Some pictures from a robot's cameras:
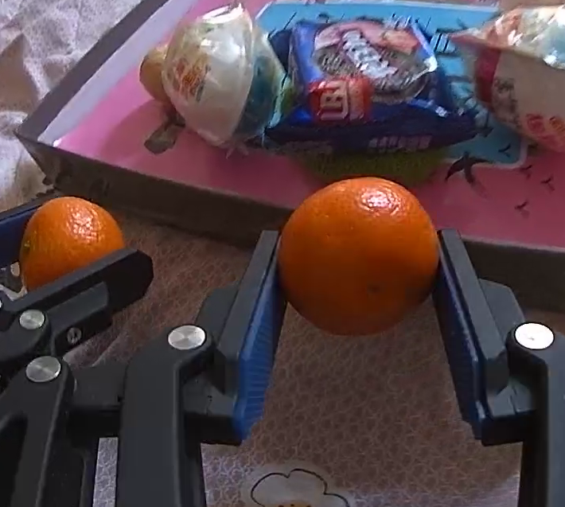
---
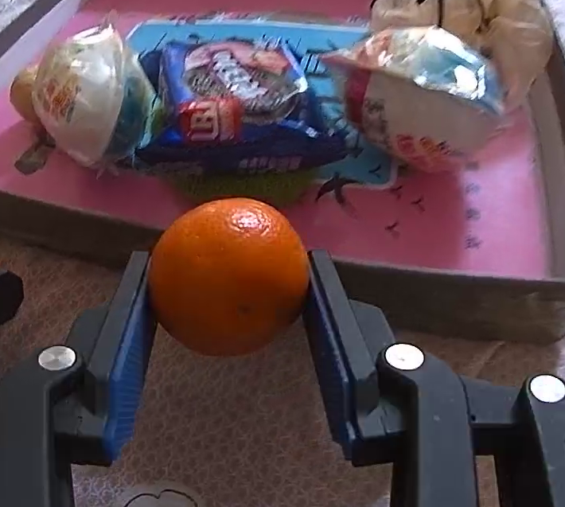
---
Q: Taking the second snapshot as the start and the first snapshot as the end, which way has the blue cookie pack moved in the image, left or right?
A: right
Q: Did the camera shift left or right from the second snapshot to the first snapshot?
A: left
